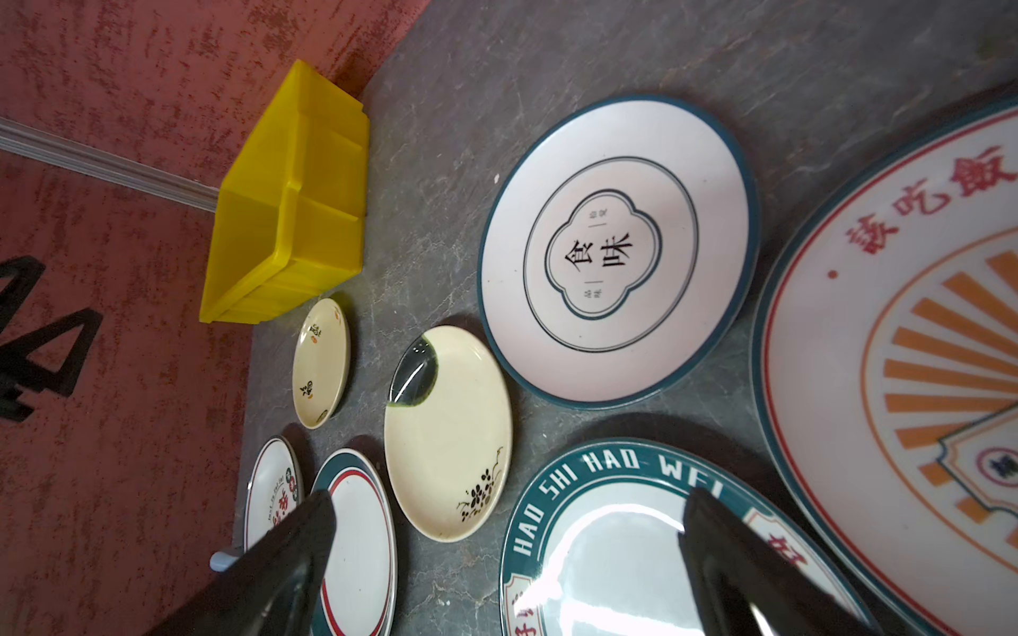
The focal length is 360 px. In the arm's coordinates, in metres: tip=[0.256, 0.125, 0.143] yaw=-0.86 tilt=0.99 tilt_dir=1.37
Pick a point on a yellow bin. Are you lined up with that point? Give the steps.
Yellow bin: at (288, 235)
Where the gripper would land if it went straight down: (657, 464)
Offset right in the picture ≈ -0.323 m
Offset up in the picture ≈ 0.190 m
Picture right, in the arm's axes = (cos(yaw), sin(yaw)) = (cos(-0.86), sin(-0.86)) = (0.652, -0.758)
Picture up, in the arm's axes = (-sin(yaw), cos(yaw)) = (0.758, 0.652)
Move = offset right × picture right + offset up × picture up = -0.323 × (0.652, -0.758) + 0.190 × (0.758, 0.652) = (-0.067, 0.369) m
New position = tip + move = (0.256, 0.125) + (-0.067, 0.369) = (0.189, 0.494) m
Length of the move = √((-0.067)² + 0.369²) = 0.375 m
Lined up (within 0.02 m)? 0.375 ≥ 0.02, so no
